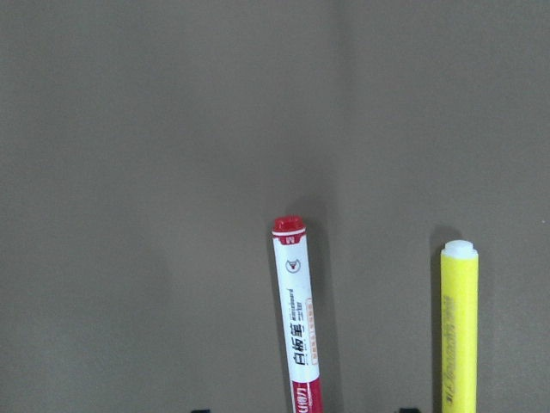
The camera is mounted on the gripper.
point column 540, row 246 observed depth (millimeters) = 186
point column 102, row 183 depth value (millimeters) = 201
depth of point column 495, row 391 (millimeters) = 201
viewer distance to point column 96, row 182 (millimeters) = 202
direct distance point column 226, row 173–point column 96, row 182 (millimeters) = 67
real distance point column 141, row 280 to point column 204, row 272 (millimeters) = 34
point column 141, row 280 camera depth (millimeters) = 209
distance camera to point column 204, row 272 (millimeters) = 205
